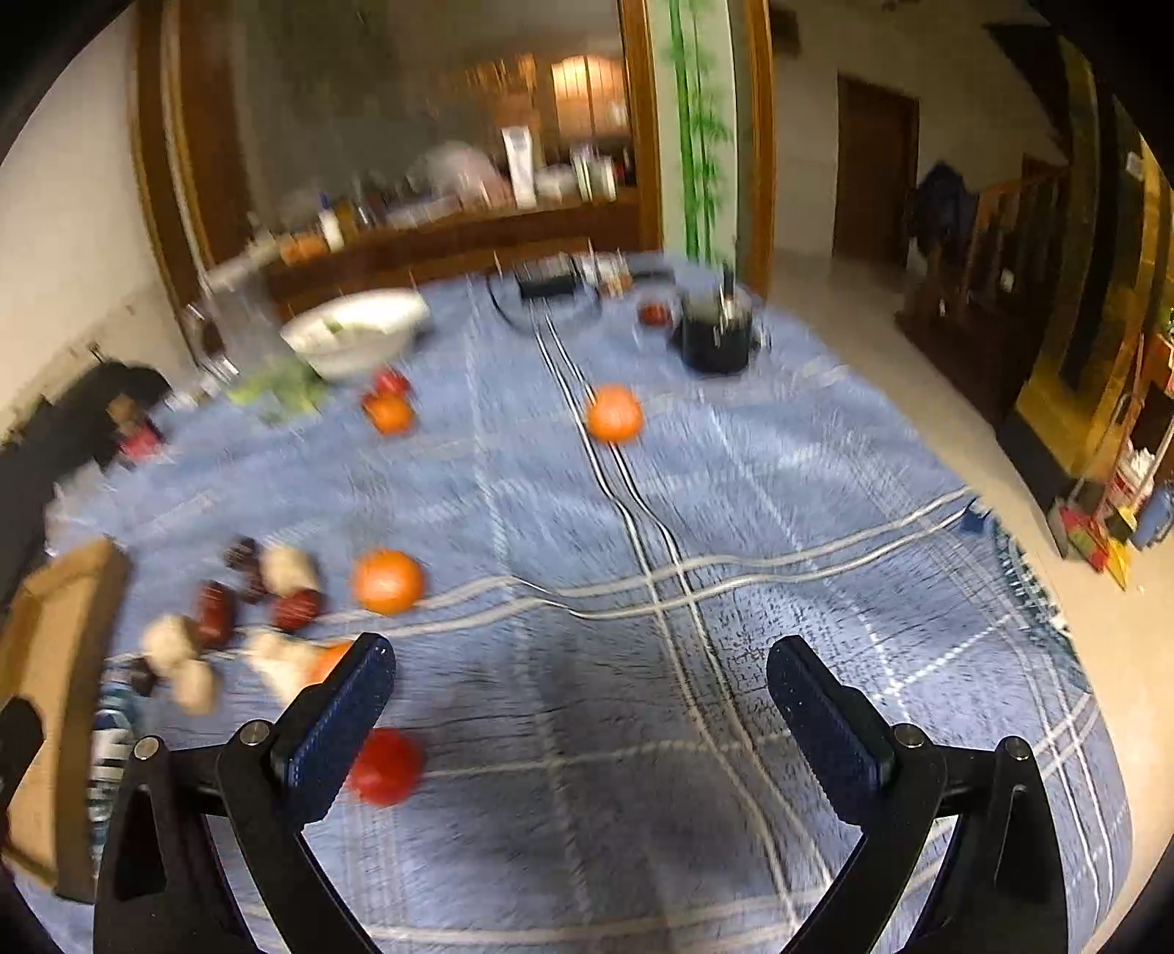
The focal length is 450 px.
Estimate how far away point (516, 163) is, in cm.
72.5
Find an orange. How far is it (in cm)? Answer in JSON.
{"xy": [613, 419], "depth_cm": 27.7}
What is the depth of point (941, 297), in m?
2.006
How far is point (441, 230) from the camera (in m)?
0.797
